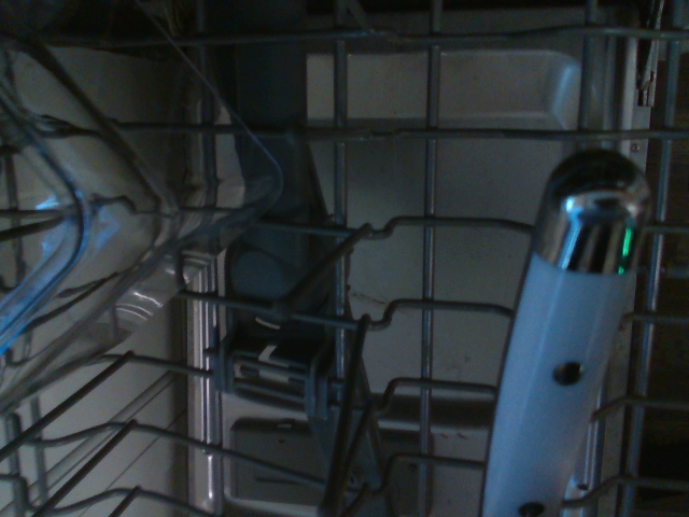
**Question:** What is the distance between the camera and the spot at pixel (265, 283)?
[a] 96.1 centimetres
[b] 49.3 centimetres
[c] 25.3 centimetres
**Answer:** c

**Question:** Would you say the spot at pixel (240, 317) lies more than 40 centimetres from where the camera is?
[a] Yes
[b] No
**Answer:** b

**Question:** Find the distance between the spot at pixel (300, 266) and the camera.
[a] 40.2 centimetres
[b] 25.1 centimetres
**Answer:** b

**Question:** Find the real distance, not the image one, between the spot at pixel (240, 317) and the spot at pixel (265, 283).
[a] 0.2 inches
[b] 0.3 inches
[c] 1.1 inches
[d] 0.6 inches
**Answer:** c

